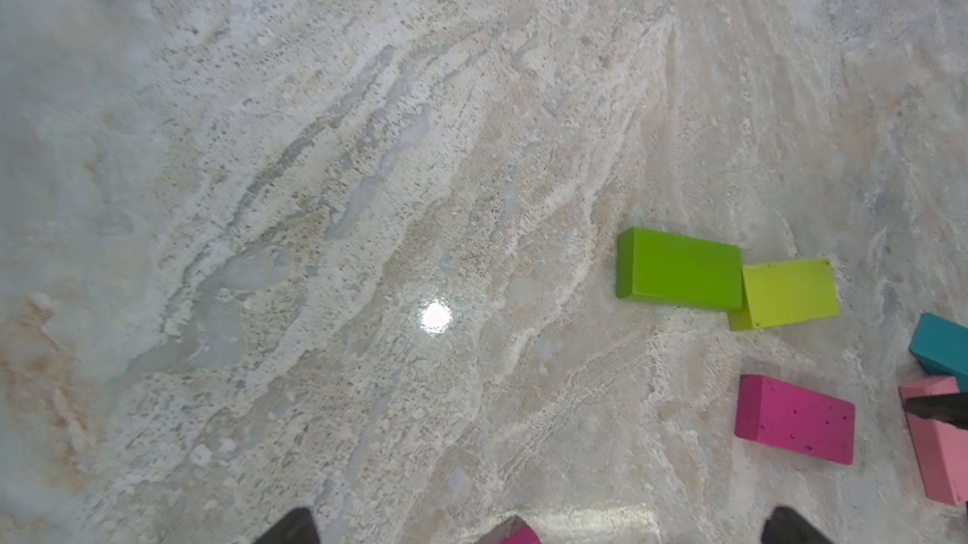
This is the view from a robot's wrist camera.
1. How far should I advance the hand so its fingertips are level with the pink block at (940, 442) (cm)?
12.2 cm
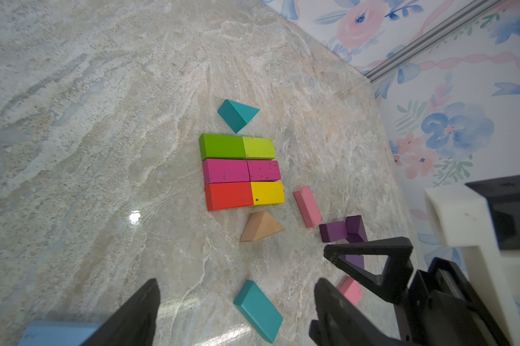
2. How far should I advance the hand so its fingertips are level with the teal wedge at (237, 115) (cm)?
21.0 cm
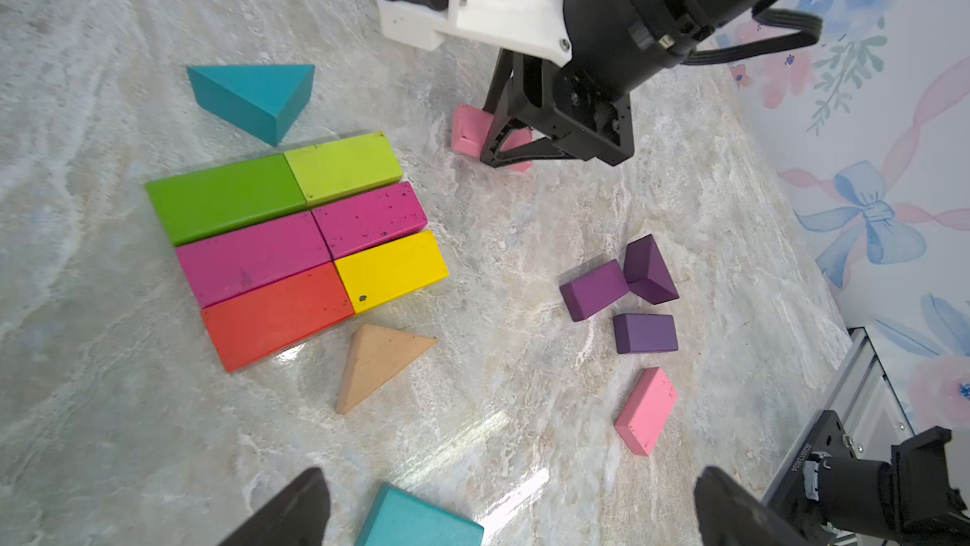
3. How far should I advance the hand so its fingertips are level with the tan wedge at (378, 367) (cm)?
8.8 cm
